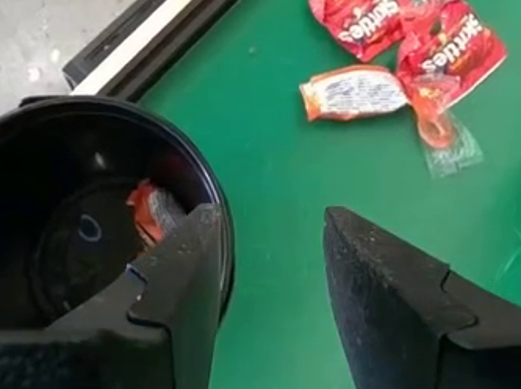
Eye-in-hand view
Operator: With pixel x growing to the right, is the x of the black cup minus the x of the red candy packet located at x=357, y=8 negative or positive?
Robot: negative
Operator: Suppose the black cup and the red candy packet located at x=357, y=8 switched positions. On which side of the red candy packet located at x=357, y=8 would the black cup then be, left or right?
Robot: right
